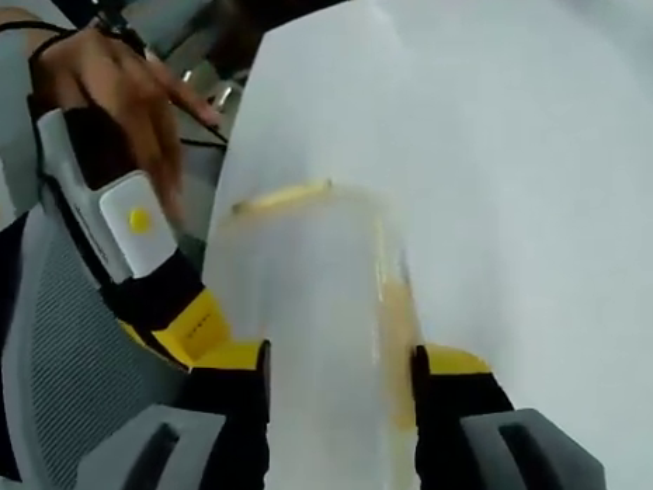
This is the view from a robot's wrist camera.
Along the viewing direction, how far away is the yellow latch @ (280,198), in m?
0.255 m
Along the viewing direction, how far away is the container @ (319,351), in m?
0.195 m
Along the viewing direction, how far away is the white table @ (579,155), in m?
0.158 m
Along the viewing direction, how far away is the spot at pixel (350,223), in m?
0.219 m
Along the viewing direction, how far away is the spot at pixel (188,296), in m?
0.098 m
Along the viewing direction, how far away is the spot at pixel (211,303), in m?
0.106 m
